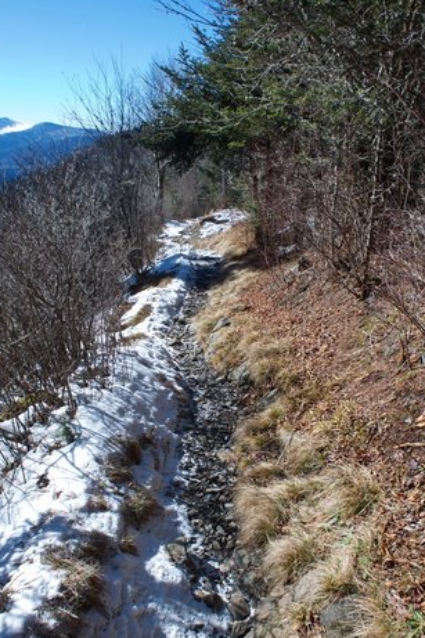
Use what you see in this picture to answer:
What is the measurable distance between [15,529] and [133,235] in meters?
11.1

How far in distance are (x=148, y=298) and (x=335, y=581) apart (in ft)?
27.9

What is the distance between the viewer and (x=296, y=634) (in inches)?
103

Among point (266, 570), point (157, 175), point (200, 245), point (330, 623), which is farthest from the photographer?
point (157, 175)

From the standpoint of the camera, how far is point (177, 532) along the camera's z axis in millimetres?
3753

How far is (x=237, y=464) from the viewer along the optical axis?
4.55 meters

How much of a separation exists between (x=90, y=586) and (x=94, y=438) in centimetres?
175

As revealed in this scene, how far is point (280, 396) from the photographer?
517cm

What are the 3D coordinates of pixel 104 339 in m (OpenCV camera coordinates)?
(-1.54, 0.31, 6.41)

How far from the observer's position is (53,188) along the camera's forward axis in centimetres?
923

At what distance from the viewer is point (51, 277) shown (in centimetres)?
543

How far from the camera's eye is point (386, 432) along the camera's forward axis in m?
3.62

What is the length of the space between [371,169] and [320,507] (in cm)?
406

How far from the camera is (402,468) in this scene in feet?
10.5

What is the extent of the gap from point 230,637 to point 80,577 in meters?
1.13

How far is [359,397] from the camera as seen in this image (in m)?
4.29

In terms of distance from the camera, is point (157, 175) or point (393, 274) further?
point (157, 175)

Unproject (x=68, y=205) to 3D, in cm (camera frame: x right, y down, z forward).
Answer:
(-219, -172, 704)

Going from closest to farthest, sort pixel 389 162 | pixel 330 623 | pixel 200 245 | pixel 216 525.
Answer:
pixel 330 623 < pixel 216 525 < pixel 389 162 < pixel 200 245

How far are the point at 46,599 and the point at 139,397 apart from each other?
2943 millimetres

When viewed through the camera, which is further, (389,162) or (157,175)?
(157,175)

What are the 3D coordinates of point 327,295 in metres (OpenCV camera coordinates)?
(1.82, -0.36, 6.91)

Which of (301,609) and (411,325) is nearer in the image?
(301,609)
